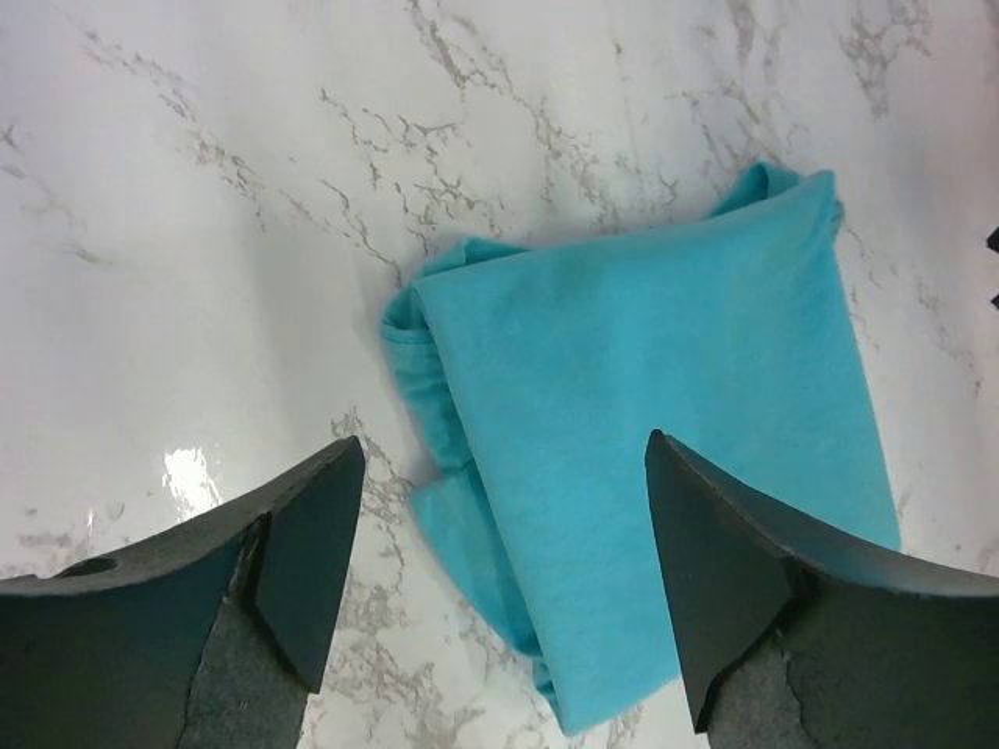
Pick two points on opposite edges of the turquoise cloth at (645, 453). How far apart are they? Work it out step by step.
True size ≈ 21.3 cm
Edge pixels: (415, 513), (867, 397)
Size in the image = √((867 − 415)² + (513 − 397)²) = 467 px
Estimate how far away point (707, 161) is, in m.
0.29
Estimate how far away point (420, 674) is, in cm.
26.1
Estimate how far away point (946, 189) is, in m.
0.34
